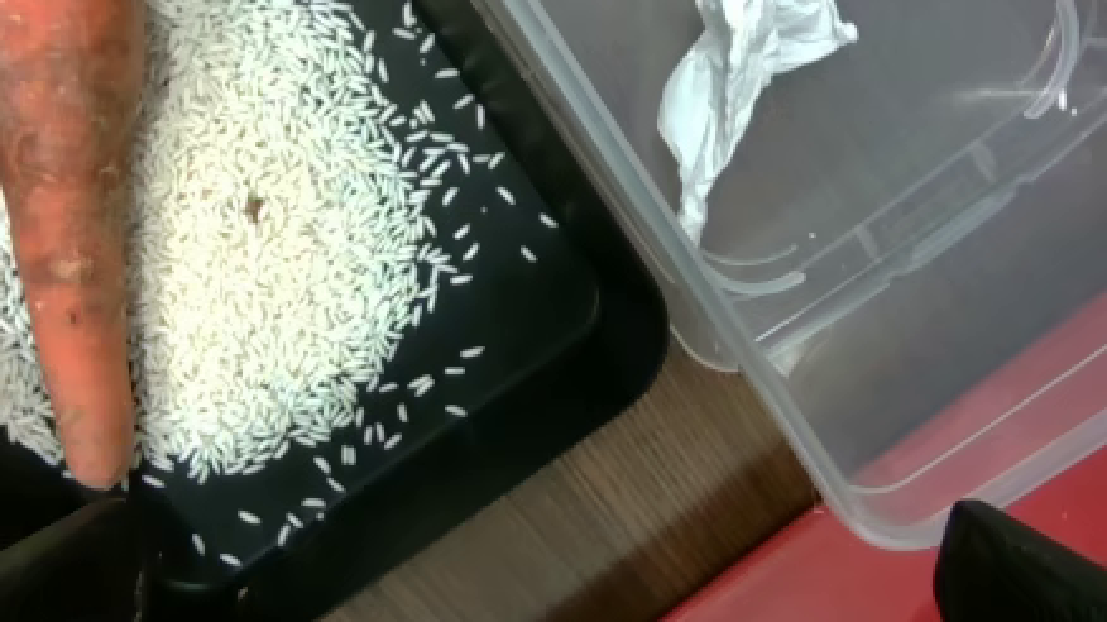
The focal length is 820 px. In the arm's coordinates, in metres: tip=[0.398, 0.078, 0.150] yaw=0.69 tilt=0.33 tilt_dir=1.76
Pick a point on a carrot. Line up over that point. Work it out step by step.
Carrot: at (54, 8)
Spot straight below the gripper: (460, 277)
Offset right in the picture: about -0.094 m
Offset up in the picture: about 0.072 m
Picture right, in the arm's axes = (cos(yaw), sin(yaw)) = (cos(0.69), sin(0.69)) = (0.771, 0.637)
Picture up, in the arm's axes = (-sin(yaw), cos(yaw)) = (-0.637, 0.771)
Move = offset right * picture right + offset up * picture up = -0.094 * (0.771, 0.637) + 0.072 * (-0.637, 0.771) = (-0.118, -0.004) m
New position = tip + move = (0.398, 0.078) + (-0.118, -0.004) = (0.280, 0.074) m
Length of the move = sqrt((-0.118)^2 + (-0.004)^2) = 0.118 m
Lined up before moving (within 0.02 m)? 0.118 >= 0.02, so no
